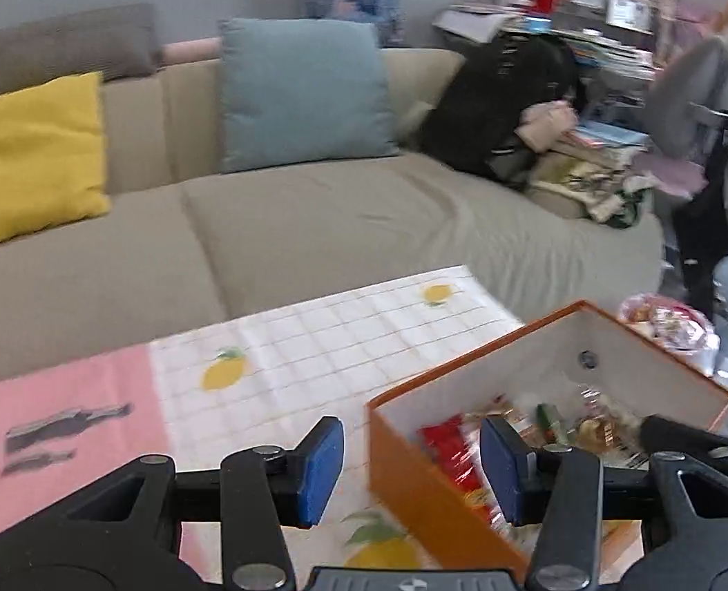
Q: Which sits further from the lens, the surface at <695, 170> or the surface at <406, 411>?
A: surface at <695, 170>
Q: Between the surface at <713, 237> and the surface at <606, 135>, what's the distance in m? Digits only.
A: 0.453
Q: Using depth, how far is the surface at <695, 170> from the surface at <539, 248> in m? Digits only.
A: 0.736
